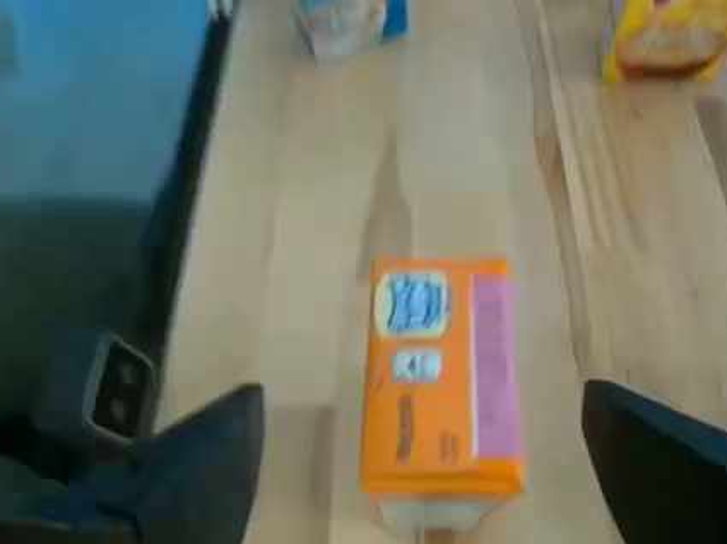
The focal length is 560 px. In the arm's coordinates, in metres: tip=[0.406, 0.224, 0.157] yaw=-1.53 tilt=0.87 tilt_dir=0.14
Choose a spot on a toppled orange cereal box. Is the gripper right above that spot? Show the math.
Toppled orange cereal box: at (440, 413)
Going straight down, the gripper lands at: (436, 451)
Gap right in the picture ≈ 0.001 m
Gap up in the picture ≈ 0.010 m
Picture right, in the arm's axes = (cos(yaw), sin(yaw)) = (cos(-1.53), sin(-1.53)) = (0.041, -0.999)
Picture up, in the arm's axes = (-sin(yaw), cos(yaw)) = (0.999, 0.041)
Move = gap right * picture right + gap up * picture up = 0.001 * (0.041, -0.999) + 0.010 * (0.999, 0.041) = (0.010, -0.001) m
Target = tip + move = (0.406, 0.224) + (0.010, -0.001) = (0.416, 0.223) m
Length of the move = sqrt(0.010^2 + (-0.001)^2) = 0.010 m
Lined up (within 0.02 m)? 0.010 < 0.02, so yes
